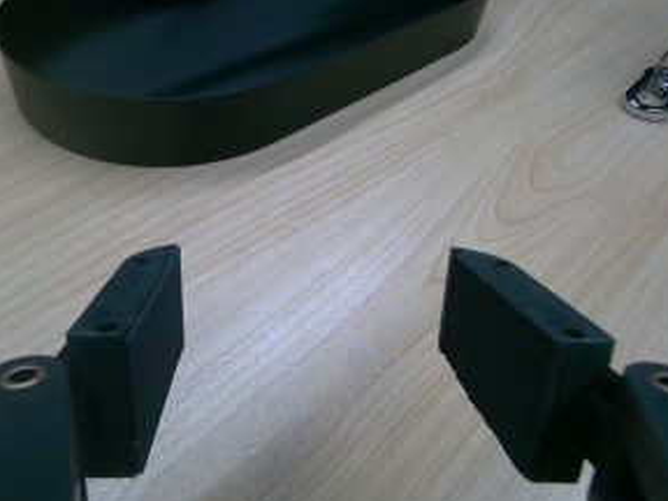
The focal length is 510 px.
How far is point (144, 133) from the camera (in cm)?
19.2
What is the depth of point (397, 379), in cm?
14.6
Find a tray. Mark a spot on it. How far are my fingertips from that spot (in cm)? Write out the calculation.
Where the fingertips would meet: pixel (307, 288), depth ≈ 11.4 cm
Tray: pixel (170, 70), depth ≈ 25.4 cm
Forward = object depth - fingertip depth = 25.4 - 11.4 = 14.0 cm
Right of the fingertips ≈ -5.7 cm
Down from the fingertips ≈ -10.1 cm
Distance = sqrt(forward^2 + right^2 + down^2) = sqrt(14.0^2 + (-5.7)^2 + (-10.1)^2) = 18.2 cm
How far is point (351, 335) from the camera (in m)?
0.156
